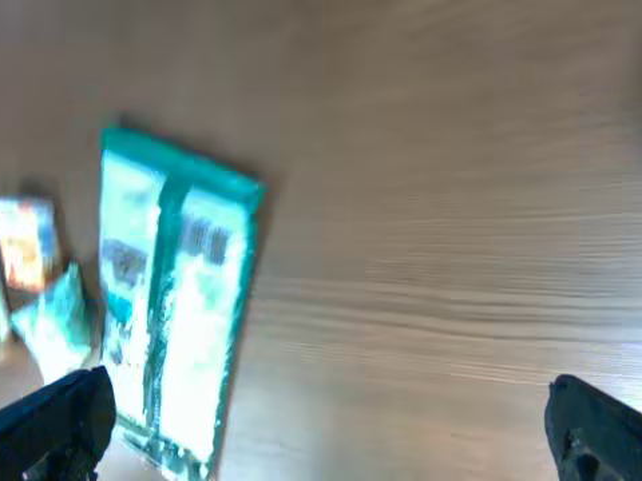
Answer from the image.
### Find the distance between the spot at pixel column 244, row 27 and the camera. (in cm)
25.6

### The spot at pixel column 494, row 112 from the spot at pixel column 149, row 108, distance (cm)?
22.6

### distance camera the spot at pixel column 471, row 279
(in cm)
24.1

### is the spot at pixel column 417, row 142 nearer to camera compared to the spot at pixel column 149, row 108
Yep.

